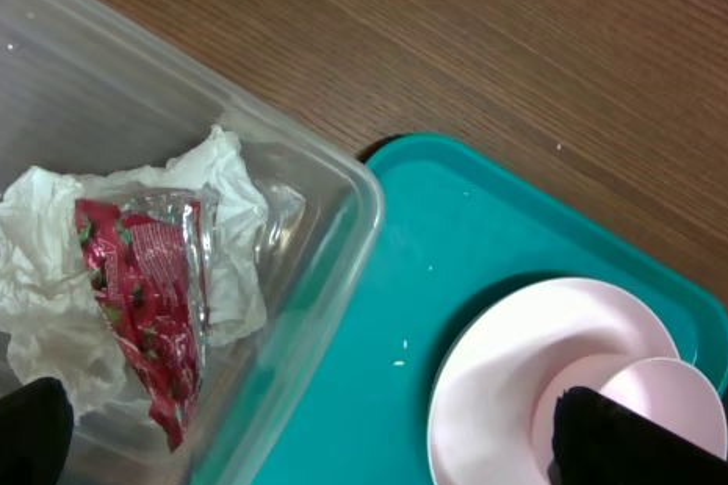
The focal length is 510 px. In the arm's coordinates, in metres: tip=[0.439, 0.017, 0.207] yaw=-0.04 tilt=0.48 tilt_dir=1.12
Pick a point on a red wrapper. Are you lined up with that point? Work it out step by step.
Red wrapper: pixel (144, 238)
Spot straight below the gripper: (244, 282)
Error right in the picture ≈ -0.047 m
Error up in the picture ≈ 0.023 m
Picture right, in the arm's axes = (cos(yaw), sin(yaw)) = (cos(-0.04), sin(-0.04)) = (0.999, -0.040)
Picture up, in the arm's axes = (-sin(yaw), cos(yaw)) = (0.040, 0.999)
Move = error right * picture right + error up * picture up = -0.047 * (0.999, -0.040) + 0.023 * (0.040, 0.999) = (-0.046, 0.025) m
Target = tip + move = (0.439, 0.017) + (-0.046, 0.025) = (0.393, 0.042) m
Distance to move = sqrt((-0.046)^2 + 0.025^2) = 0.052 m
Lined up (within 0.02 m)? 0.052 >= 0.02, so no
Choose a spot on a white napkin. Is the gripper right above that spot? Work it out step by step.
White napkin: pixel (33, 296)
Spot straight below the gripper: (244, 282)
Error right in the picture ≈ -0.102 m
Error up in the picture ≈ -0.006 m
Picture right, in the arm's axes = (cos(yaw), sin(yaw)) = (cos(-0.04), sin(-0.04)) = (0.999, -0.040)
Picture up, in the arm's axes = (-sin(yaw), cos(yaw)) = (0.040, 0.999)
Move = error right * picture right + error up * picture up = -0.102 * (0.999, -0.040) + (-0.006) * (0.040, 0.999) = (-0.102, -0.002) m
Target = tip + move = (0.439, 0.017) + (-0.102, -0.002) = (0.337, 0.015) m
Distance to move = sqrt((-0.102)^2 + (-0.002)^2) = 0.102 m
Lined up (within 0.02 m)? 0.102 >= 0.02, so no
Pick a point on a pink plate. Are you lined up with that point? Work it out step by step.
Pink plate: pixel (565, 319)
Spot straight below the gripper: (244, 282)
Error right in the picture ≈ 0.213 m
Error up in the picture ≈ -0.031 m
Picture right, in the arm's axes = (cos(yaw), sin(yaw)) = (cos(-0.04), sin(-0.04)) = (0.999, -0.040)
Picture up, in the arm's axes = (-sin(yaw), cos(yaw)) = (0.040, 0.999)
Move = error right * picture right + error up * picture up = 0.213 * (0.999, -0.040) + (-0.031) * (0.040, 0.999) = (0.212, -0.039) m
Target = tip + move = (0.439, 0.017) + (0.212, -0.039) = (0.651, -0.022) m
Distance to move = sqrt(0.212^2 + (-0.039)^2) = 0.216 m
Lined up (within 0.02 m)? 0.216 >= 0.02, so no
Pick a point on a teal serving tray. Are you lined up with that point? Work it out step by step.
Teal serving tray: pixel (481, 238)
Spot straight below the gripper: (244, 282)
Error right in the picture ≈ 0.155 m
Error up in the picture ≈ 0.022 m
Picture right, in the arm's axes = (cos(yaw), sin(yaw)) = (cos(-0.04), sin(-0.04)) = (0.999, -0.040)
Picture up, in the arm's axes = (-sin(yaw), cos(yaw)) = (0.040, 0.999)
Move = error right * picture right + error up * picture up = 0.155 * (0.999, -0.040) + 0.022 * (0.040, 0.999) = (0.156, 0.016) m
Target = tip + move = (0.439, 0.017) + (0.156, 0.016) = (0.595, 0.033) m
Distance to move = sqrt(0.156^2 + 0.016^2) = 0.157 m
Lined up (within 0.02 m)? 0.157 >= 0.02, so no
